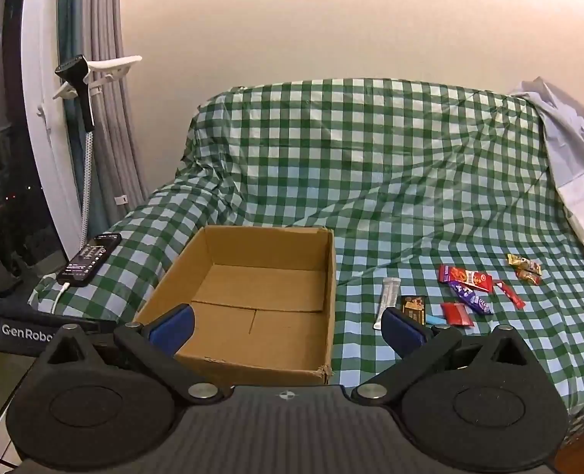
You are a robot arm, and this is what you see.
Please tell me the depth of the spot at pixel <269, 262> as seen from the camera.
A: 44.0 centimeters
B: 89.7 centimeters
C: 62.9 centimeters
C: 62.9 centimeters
Distance between the spot at pixel <216, 43> and the spot at pixel <267, 377> please
A: 521.8 centimeters
B: 102.9 centimeters
C: 176.8 centimeters
D: 303.8 centimeters
B: 102.9 centimeters
Tell me how far into the scene the spot at pixel <315, 239> sits, measured from the camera.
A: 58.3 centimeters
B: 29.8 centimeters
A: 58.3 centimeters
Depth to the spot at pixel <203, 265>, please.
A: 39.0 centimeters
B: 60.0 centimeters
C: 16.4 centimeters
D: 25.3 centimeters
B: 60.0 centimeters
Quick one: depth of the spot at pixel <240, 137>?
A: 44.3 centimeters
B: 24.1 centimeters
C: 81.4 centimeters
D: 149.7 centimeters
C: 81.4 centimeters
What's the distance from my viewpoint to the spot at pixel <267, 377>?
A: 15.3 centimeters
B: 10.9 centimeters
C: 30.1 centimeters
D: 21.5 centimeters
C: 30.1 centimeters
